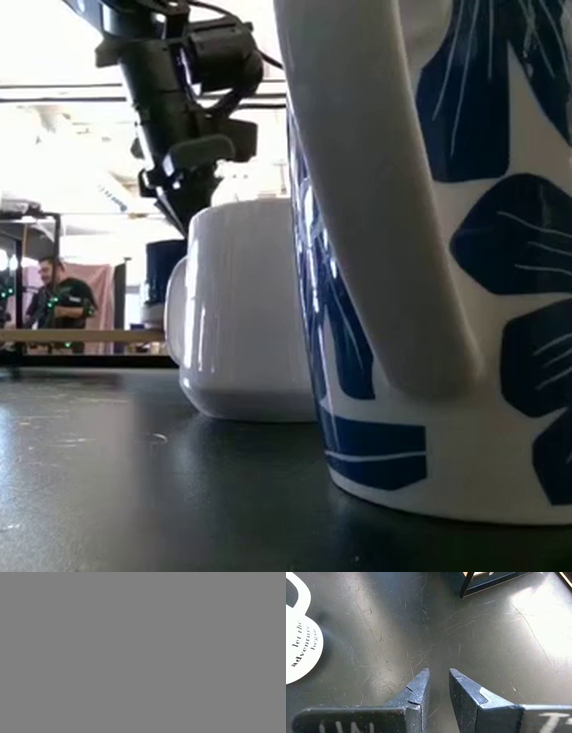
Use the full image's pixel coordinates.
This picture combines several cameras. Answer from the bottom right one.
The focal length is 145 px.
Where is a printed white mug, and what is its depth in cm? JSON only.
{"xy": [299, 644], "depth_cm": 16.0}
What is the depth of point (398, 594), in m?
0.238
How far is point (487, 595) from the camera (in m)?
0.244
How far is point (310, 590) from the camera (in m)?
0.235
